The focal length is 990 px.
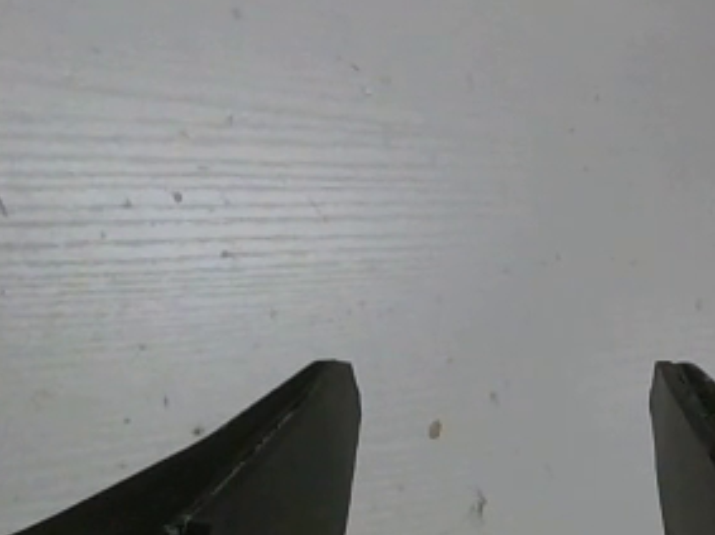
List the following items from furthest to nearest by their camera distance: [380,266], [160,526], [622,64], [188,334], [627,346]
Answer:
[622,64] → [627,346] → [380,266] → [188,334] → [160,526]

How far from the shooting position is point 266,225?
0.287m

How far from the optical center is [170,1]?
29.2 centimetres

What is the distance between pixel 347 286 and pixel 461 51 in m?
0.099

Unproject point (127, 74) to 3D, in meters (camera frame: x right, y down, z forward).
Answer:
(-0.060, -0.052, 0.281)

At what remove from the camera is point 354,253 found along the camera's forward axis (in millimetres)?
299

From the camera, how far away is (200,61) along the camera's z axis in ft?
0.957

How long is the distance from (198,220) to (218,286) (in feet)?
0.061

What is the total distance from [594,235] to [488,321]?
0.060 meters

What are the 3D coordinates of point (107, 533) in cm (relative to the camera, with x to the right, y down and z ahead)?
(-2.1, 2.2, 8.8)

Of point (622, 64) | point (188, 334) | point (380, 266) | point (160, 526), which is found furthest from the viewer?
point (622, 64)

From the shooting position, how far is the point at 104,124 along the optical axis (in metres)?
0.274

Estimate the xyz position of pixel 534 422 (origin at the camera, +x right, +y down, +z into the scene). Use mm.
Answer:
(57, 50, 313)

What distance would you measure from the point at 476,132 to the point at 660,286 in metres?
0.092

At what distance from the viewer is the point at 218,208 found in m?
0.282

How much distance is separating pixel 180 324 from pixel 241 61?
0.081 meters

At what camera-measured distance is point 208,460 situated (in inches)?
4.17

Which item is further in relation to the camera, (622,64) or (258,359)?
(622,64)

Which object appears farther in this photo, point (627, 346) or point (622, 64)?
point (622, 64)

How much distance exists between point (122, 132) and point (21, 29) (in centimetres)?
3.5

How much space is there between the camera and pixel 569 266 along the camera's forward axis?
0.337 meters

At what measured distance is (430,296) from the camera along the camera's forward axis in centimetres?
30.7

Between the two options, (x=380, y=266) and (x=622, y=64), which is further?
(x=622, y=64)
